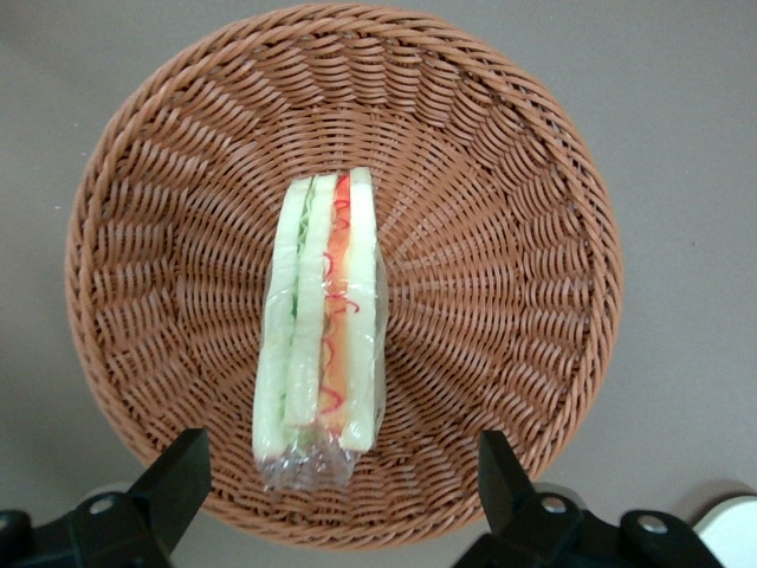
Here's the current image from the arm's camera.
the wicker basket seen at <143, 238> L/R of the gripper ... left
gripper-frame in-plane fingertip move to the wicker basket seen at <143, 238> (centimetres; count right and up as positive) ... [-12, 6]
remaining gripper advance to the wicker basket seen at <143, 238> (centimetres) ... 11
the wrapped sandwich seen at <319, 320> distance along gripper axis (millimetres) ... 33
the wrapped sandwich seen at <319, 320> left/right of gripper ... left
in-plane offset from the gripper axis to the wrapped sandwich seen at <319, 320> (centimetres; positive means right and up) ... [-1, 4]
